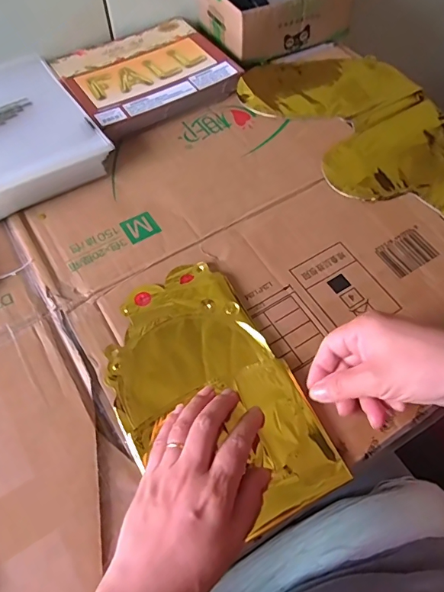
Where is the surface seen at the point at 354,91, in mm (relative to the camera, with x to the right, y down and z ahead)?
(168, -259, 553)

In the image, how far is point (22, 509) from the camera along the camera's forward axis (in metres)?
0.322

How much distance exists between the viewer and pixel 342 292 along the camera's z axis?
416mm

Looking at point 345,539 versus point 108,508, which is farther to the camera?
point 345,539

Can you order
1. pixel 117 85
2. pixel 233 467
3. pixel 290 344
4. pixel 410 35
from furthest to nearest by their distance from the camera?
pixel 410 35 → pixel 117 85 → pixel 290 344 → pixel 233 467

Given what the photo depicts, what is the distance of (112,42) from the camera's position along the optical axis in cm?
60.9

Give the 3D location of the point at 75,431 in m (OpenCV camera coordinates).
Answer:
(-0.118, 0.109, 0.350)

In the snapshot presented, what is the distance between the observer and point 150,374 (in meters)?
0.371

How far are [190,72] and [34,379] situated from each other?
42.5cm

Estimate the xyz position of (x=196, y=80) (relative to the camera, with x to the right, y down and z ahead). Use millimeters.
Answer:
(-32, -273, 551)

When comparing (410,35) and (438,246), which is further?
(410,35)

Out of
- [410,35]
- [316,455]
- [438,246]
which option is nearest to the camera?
[316,455]

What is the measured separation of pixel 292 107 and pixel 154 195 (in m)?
0.221

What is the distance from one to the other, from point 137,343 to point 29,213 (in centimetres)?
20.7

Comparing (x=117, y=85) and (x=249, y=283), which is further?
(x=117, y=85)

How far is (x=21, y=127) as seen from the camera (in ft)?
1.646

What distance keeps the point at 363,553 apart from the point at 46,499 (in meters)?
0.348

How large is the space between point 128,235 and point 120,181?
79 mm

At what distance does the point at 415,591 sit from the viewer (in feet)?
1.268

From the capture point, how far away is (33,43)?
58.6 cm

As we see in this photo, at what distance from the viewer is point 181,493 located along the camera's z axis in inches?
11.34

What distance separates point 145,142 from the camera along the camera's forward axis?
0.526 metres

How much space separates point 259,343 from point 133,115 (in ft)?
1.058
